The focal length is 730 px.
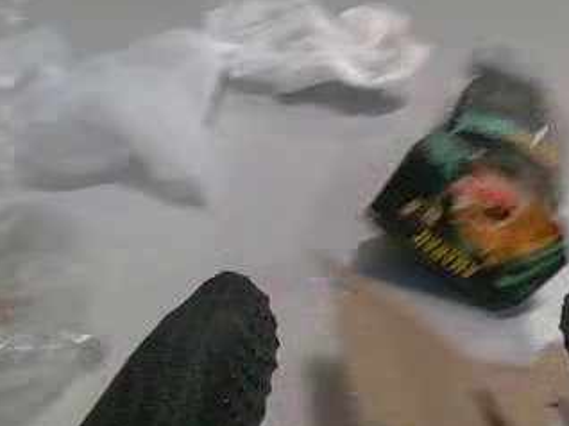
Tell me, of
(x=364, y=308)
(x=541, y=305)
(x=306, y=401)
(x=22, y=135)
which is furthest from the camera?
(x=22, y=135)

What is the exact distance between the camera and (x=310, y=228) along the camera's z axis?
232mm

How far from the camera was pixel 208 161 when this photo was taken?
0.244m

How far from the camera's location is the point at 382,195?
0.644 ft

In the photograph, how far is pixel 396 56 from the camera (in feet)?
0.962

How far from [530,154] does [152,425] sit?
0.172 metres

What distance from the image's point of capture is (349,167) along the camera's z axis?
261mm

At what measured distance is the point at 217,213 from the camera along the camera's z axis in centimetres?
23.9

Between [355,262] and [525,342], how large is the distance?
0.056 metres

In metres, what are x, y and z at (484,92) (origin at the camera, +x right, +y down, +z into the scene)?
(0.067, -0.041, 0.238)

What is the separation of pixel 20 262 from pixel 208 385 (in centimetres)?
12.1

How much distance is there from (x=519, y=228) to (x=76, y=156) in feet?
0.465

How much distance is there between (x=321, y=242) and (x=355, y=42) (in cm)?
10.8

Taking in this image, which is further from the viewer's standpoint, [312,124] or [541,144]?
[312,124]

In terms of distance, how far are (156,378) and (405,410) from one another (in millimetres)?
68

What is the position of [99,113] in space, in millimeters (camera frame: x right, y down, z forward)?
(-57, -31, 233)

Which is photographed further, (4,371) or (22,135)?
(22,135)

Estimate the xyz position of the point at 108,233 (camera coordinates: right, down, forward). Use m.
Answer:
(-0.054, 0.007, 0.232)

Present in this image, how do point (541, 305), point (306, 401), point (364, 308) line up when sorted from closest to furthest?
point (364, 308) → point (306, 401) → point (541, 305)

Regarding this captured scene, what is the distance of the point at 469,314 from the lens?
20.0 cm

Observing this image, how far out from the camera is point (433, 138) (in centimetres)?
19.4

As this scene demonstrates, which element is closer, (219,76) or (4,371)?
(4,371)

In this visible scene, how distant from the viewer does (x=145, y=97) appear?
24.0 cm
